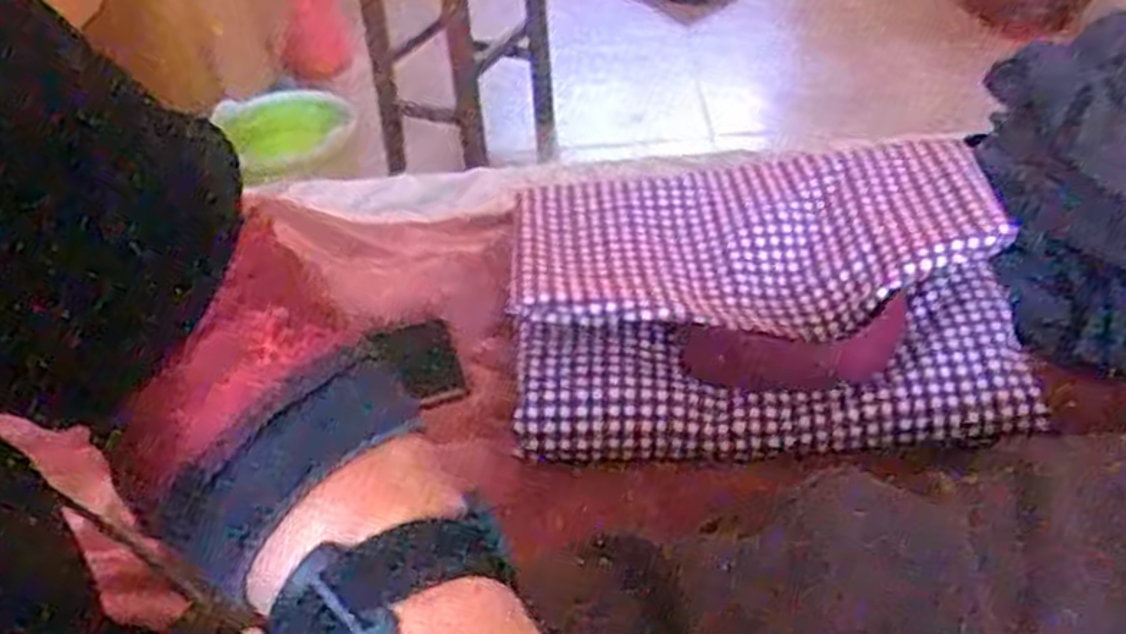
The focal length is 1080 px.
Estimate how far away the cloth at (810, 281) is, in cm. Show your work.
Endpoints: (515, 329), (1001, 288)
Real size ≈ 32.1 cm
Apparent size = √((1001 - 515)² + (329 - 288)²) = 488 px
Depth = focal length · real size / apparent size = 1080 · 32.1 / 488 = 71.0 cm
